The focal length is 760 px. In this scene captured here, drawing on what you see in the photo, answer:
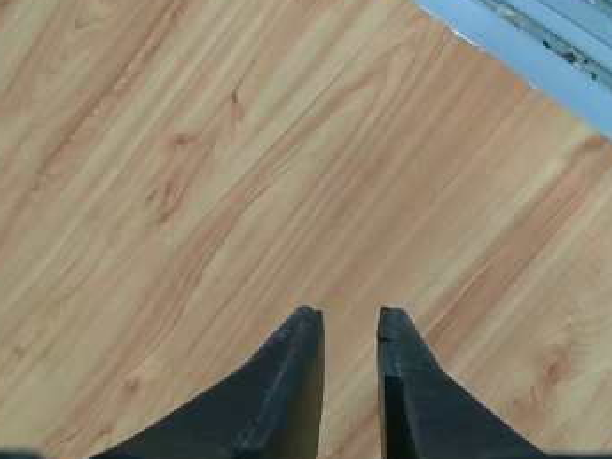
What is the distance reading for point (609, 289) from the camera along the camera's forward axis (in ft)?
1.108

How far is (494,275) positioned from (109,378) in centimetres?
22.5

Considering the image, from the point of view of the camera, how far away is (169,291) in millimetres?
434

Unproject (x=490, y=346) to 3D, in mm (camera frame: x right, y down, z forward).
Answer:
(88, 56, 356)

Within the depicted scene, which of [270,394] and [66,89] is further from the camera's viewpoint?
[66,89]

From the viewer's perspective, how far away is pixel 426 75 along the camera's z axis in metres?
0.388

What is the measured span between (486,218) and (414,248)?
1.55 inches

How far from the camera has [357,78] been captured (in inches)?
15.90

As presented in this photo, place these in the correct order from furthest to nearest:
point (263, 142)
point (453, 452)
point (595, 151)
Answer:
point (263, 142), point (595, 151), point (453, 452)

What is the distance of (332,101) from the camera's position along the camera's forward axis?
40.8cm

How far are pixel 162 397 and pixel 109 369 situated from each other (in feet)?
0.128

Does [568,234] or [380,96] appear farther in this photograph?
[380,96]

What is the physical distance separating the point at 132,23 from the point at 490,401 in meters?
0.303

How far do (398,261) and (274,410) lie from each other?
0.960 feet

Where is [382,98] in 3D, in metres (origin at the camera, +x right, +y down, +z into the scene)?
(0.041, -0.069, 0.397)

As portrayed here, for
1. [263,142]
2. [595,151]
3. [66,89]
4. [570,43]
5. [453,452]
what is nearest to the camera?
[453,452]

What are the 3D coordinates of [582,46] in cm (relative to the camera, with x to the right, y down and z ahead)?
(14.3, -9.4, 37.9)

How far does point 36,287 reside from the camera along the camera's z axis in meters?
0.472

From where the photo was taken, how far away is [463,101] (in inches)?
14.88

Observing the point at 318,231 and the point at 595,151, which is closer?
the point at 595,151

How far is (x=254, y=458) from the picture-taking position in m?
0.077

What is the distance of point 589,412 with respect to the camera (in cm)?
33.4

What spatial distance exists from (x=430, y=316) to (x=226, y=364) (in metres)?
0.115
